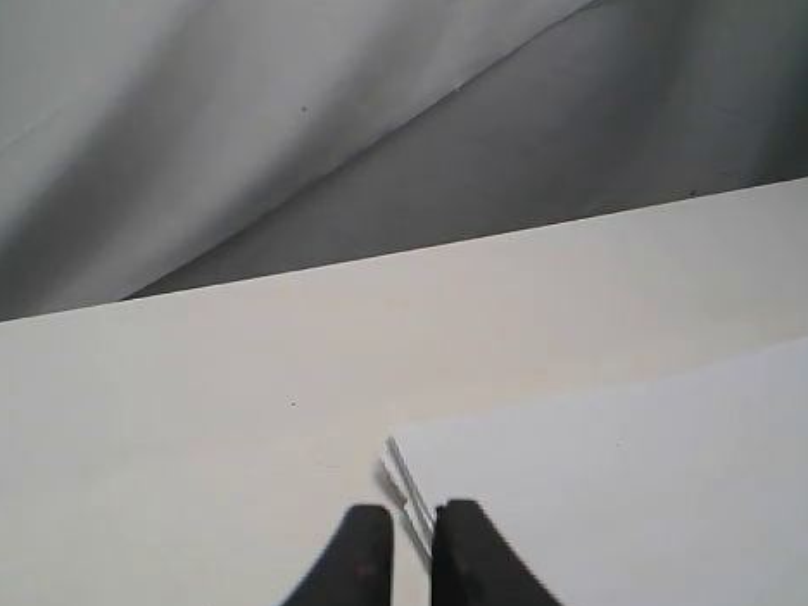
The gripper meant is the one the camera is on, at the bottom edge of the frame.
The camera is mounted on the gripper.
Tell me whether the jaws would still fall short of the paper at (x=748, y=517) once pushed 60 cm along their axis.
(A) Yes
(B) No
(B)
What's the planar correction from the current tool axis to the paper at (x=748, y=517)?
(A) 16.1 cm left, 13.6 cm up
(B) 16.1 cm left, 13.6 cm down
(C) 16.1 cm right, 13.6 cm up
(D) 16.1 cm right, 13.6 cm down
(D)
